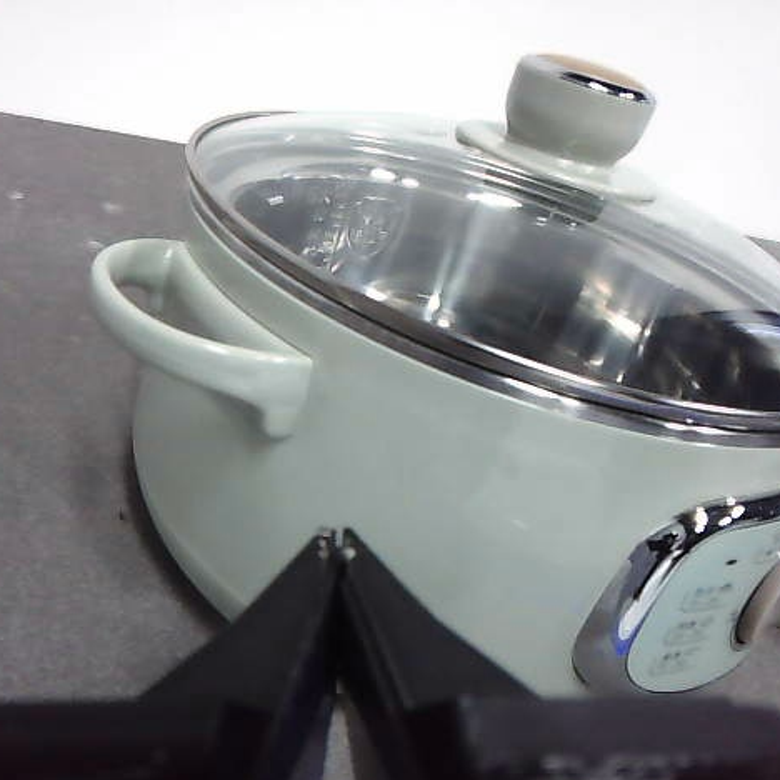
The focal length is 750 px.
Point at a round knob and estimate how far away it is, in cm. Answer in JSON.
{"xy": [577, 109], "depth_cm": 23.0}
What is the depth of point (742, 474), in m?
0.195
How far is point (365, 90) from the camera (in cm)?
75.3
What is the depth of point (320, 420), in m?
0.194
